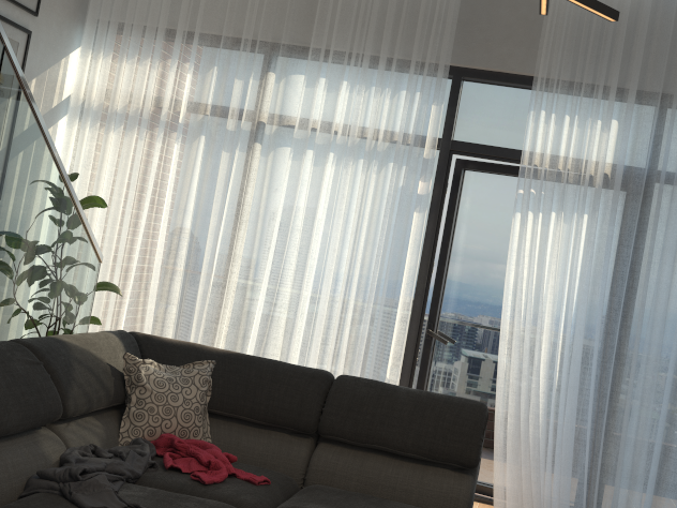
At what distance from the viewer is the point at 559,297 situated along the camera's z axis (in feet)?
17.0

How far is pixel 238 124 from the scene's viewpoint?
5805mm

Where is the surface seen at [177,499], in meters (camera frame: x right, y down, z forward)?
(-0.50, 0.76, 2.97)

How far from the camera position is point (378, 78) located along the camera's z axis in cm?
550

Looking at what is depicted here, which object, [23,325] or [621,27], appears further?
[621,27]

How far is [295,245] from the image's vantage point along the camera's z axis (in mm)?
5701

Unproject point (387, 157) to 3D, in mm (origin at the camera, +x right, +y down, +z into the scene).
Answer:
(288, -573, 5588)

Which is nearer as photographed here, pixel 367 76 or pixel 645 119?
pixel 645 119

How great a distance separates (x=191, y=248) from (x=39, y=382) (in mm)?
2583

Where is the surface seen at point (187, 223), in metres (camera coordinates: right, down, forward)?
(-0.93, -0.19, 5.84)

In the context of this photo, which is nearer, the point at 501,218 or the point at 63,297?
the point at 63,297

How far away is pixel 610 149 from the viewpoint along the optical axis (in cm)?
536

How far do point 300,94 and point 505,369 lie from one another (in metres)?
2.04

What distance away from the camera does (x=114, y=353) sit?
12.5 ft

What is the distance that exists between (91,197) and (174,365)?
200cm

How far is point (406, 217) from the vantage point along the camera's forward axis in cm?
546

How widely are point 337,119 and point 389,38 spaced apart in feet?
1.88

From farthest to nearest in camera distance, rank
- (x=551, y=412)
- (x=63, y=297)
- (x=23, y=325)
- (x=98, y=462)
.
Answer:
(x=551, y=412) → (x=63, y=297) → (x=23, y=325) → (x=98, y=462)

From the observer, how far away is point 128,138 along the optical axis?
5778 mm

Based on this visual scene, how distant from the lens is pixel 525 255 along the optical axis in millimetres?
5347

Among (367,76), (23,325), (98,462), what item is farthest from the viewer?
(367,76)

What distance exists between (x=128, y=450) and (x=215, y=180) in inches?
104

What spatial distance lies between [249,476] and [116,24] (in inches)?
136
